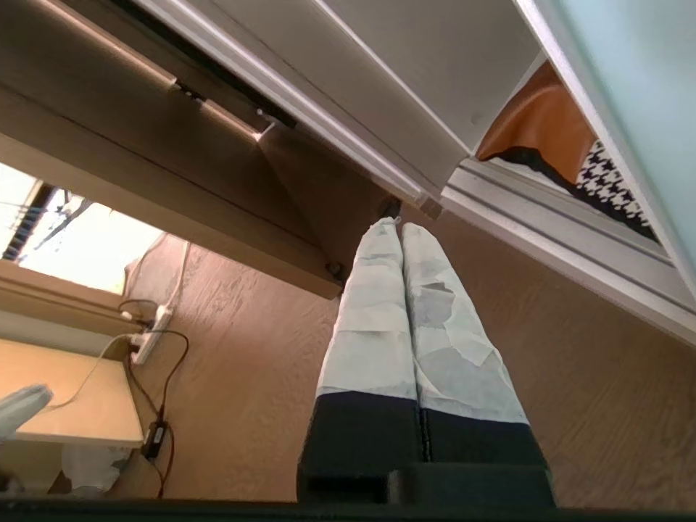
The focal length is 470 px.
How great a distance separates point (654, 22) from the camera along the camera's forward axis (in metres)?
0.162

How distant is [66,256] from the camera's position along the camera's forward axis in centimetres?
298.8

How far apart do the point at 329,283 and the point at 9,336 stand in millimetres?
1216

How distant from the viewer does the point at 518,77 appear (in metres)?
0.844

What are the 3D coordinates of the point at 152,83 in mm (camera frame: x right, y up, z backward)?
(-557, 506, -1337)

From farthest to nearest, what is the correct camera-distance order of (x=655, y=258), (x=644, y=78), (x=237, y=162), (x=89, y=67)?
(x=237, y=162)
(x=89, y=67)
(x=655, y=258)
(x=644, y=78)

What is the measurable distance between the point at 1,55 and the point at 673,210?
1.001m

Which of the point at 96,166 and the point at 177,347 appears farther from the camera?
the point at 177,347

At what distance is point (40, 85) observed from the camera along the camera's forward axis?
814 mm

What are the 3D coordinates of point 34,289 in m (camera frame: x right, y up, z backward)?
(-1.058, -0.097, -1.582)

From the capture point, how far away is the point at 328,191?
50.27 inches

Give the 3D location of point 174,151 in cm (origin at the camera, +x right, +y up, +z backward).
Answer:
(-37.8, 23.8, -102.4)

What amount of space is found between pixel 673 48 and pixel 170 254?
1904 millimetres

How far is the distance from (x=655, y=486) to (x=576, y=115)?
19.27 inches

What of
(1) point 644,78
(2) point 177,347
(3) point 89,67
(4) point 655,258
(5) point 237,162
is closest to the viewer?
(1) point 644,78

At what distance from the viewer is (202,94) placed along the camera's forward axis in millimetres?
1499

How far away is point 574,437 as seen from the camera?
2.196 ft

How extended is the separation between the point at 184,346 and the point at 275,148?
718 millimetres

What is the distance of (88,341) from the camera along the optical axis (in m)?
1.696

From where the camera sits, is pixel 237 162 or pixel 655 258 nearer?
pixel 655 258

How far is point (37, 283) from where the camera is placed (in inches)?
63.69

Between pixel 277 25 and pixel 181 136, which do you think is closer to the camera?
pixel 277 25

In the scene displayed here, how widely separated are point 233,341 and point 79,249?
205.5 cm
